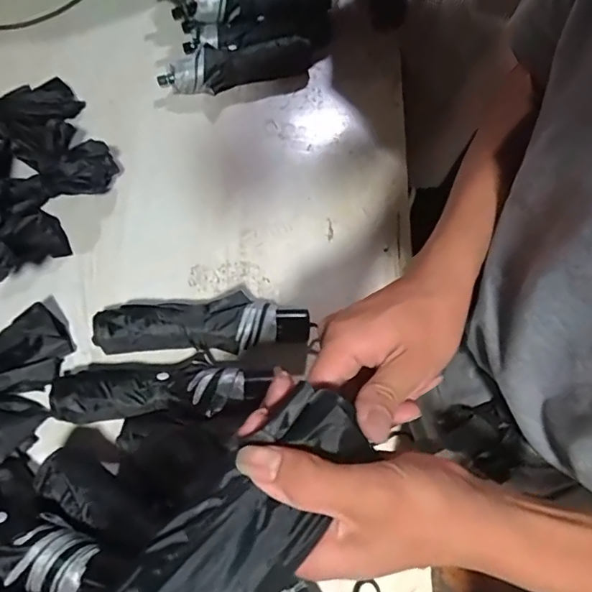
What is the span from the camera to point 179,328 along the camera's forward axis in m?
0.541

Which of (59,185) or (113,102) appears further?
(113,102)

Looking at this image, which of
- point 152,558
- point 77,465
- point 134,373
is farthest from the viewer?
point 134,373

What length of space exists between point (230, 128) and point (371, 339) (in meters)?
0.519

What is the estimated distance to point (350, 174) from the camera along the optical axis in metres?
0.685

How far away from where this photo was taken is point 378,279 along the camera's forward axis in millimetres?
623

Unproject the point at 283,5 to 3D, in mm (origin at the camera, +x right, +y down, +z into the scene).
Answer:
(-19, -431, 723)

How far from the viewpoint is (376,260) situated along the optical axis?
632 mm

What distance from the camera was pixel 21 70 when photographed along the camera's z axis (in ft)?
2.448

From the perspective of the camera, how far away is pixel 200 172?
681 mm

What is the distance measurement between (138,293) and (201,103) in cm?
30.9

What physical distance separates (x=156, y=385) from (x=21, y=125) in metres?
0.405

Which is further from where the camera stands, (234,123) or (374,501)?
(234,123)

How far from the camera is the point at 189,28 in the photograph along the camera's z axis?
72.3 cm

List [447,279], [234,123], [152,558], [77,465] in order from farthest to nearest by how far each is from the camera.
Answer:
[234,123]
[77,465]
[447,279]
[152,558]

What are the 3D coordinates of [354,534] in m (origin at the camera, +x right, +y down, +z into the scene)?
(0.029, 0.117, 0.239)

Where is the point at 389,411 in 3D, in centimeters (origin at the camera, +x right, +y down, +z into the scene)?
(5.1, 6.3, 26.5)

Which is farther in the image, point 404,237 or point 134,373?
point 404,237

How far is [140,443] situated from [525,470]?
0.347 metres

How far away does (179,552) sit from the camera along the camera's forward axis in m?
0.221

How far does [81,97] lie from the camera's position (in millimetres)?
712

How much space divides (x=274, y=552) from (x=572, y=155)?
0.845 feet

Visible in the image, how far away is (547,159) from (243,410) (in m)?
0.363
